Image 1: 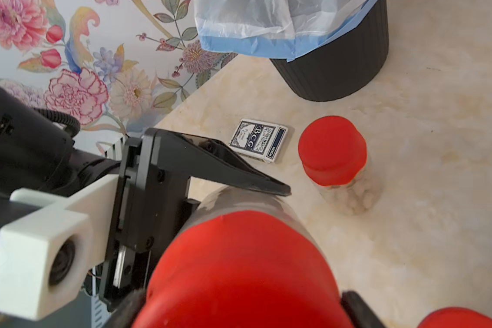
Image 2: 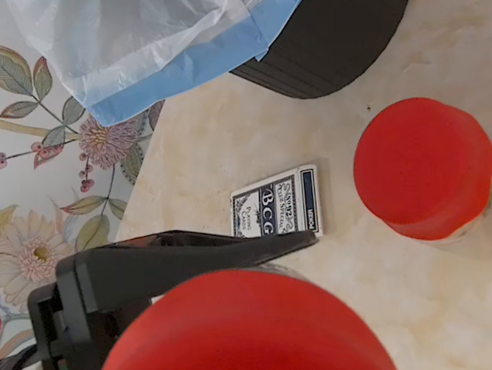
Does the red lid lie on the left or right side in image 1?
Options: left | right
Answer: right
